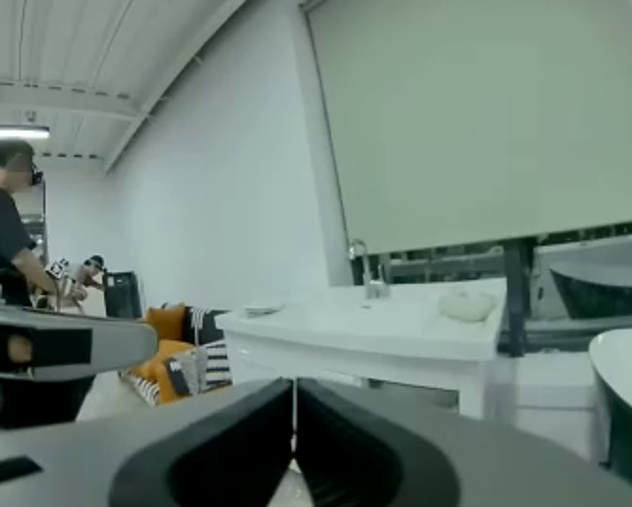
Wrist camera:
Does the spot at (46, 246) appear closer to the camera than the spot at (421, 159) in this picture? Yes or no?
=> No.
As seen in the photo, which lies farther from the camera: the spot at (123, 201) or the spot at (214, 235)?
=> The spot at (123, 201).
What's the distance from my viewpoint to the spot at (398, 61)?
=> Approximately 117 centimeters.
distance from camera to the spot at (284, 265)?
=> Approximately 157 centimeters.
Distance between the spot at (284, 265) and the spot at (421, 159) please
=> Approximately 89 centimeters.
